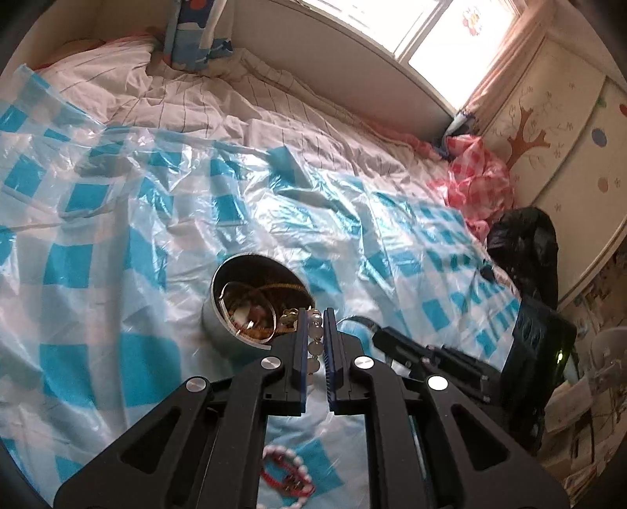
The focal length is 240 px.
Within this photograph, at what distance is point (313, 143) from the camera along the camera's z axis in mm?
583

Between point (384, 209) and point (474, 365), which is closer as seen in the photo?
point (474, 365)

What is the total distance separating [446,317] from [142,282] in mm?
444

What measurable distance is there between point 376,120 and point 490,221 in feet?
2.51

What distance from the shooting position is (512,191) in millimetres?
977

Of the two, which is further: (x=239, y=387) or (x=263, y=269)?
(x=263, y=269)

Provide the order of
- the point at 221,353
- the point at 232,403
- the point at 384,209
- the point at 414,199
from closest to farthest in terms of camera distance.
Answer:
1. the point at 232,403
2. the point at 221,353
3. the point at 384,209
4. the point at 414,199

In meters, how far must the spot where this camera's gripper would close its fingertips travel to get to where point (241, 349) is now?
0.08

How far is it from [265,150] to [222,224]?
0.806 feet

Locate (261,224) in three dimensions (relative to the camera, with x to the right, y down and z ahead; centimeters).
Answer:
(-7.0, -4.3, 33.1)

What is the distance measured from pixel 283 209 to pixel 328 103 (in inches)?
30.37

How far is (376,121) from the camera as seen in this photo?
3.493 feet

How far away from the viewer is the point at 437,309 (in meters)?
0.38

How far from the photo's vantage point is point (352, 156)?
70.2 cm

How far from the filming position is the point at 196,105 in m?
0.46

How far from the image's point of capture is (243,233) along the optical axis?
0.30 m

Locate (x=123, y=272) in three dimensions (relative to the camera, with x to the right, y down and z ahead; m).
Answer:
(-0.159, 0.014, 0.158)

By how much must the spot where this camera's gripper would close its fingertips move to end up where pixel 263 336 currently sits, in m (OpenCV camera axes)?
(-0.041, 0.035, 0.065)

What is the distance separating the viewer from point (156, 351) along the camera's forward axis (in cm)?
14.6

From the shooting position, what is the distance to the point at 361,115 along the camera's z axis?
1.02m

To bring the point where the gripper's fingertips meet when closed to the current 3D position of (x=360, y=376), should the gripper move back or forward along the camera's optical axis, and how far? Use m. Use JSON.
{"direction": "back", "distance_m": 0.060}

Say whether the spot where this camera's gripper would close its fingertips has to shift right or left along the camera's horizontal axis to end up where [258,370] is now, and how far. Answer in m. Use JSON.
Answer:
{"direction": "left", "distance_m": 0.017}

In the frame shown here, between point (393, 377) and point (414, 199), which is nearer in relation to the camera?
point (393, 377)

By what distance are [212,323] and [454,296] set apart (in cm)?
45.6

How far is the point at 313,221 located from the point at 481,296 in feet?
1.60

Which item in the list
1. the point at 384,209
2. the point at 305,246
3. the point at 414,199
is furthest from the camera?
the point at 414,199

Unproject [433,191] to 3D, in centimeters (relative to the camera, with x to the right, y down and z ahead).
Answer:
(52.3, -27.3, 92.0)
